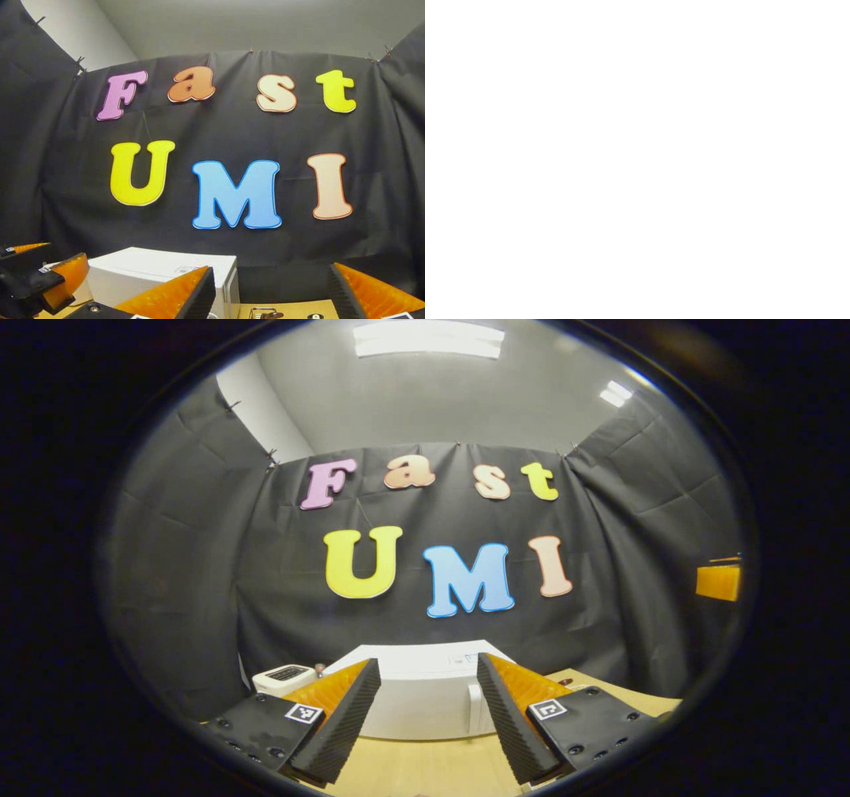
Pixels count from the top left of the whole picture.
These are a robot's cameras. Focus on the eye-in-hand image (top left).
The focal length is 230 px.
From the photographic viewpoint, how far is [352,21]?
5.336ft

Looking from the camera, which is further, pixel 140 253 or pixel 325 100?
pixel 325 100

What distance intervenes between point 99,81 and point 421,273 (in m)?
1.944

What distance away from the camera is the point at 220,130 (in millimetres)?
967

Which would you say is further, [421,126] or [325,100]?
[325,100]

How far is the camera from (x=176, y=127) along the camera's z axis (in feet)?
3.298

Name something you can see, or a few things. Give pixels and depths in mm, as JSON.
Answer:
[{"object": "microwave oven", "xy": [156, 278], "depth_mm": 473}]

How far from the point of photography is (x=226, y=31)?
2230 millimetres

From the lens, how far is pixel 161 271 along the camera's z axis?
526mm

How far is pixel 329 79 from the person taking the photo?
3.153ft

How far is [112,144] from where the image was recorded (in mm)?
1036

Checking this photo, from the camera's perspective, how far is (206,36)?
233.5cm

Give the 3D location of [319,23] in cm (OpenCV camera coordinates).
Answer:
(99.6, -169.7, 181.4)

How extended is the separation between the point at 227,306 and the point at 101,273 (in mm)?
348

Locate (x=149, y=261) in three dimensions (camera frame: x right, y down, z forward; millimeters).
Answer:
(-214, 344, 622)

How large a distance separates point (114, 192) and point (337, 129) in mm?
1047

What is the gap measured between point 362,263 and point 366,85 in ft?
3.211

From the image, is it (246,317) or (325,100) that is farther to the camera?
(325,100)
